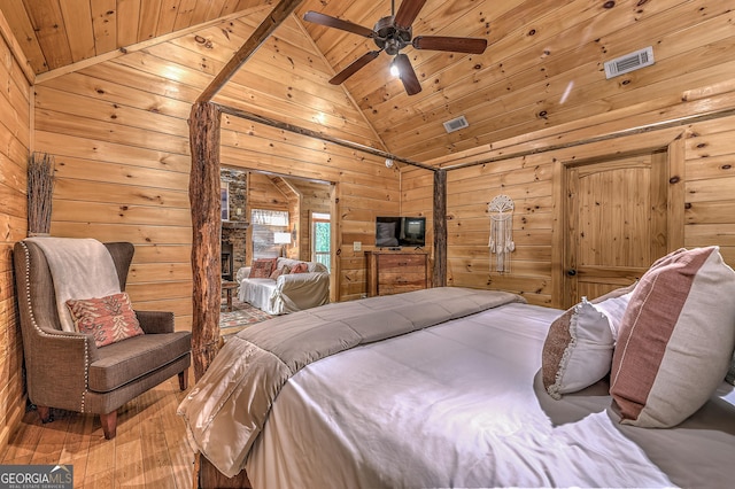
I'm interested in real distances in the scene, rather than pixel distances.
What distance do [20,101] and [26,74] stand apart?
10.5 inches

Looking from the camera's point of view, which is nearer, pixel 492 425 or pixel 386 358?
pixel 492 425

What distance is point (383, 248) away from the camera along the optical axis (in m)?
4.57

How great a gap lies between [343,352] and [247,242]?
7.08 metres

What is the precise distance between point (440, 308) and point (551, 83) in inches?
110

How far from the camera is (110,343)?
2.21 metres

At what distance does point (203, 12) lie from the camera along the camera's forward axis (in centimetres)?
307

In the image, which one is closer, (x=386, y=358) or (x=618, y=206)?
(x=386, y=358)

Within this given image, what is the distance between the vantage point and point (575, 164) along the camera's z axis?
3377mm

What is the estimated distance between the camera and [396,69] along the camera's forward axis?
244cm

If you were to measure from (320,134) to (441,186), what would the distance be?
1.33 meters

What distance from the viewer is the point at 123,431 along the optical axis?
196 centimetres

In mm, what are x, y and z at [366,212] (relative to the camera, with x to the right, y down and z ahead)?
(-9, -476, 4699)

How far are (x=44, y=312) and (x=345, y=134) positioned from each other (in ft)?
11.8

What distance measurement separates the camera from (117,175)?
2826mm

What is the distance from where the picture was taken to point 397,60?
2346 millimetres

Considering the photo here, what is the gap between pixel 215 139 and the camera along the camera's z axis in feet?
5.57

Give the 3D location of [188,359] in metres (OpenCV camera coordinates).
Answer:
(-1.42, 0.91, 2.47)

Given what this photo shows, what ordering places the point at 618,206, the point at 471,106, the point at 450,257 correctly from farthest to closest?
1. the point at 450,257
2. the point at 471,106
3. the point at 618,206

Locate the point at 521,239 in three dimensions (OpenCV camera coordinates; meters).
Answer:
(1.84, -0.06, 3.71)

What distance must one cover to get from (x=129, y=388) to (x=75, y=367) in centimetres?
32

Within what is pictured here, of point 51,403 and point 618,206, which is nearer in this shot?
point 51,403

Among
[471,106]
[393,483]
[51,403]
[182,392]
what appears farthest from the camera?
[471,106]
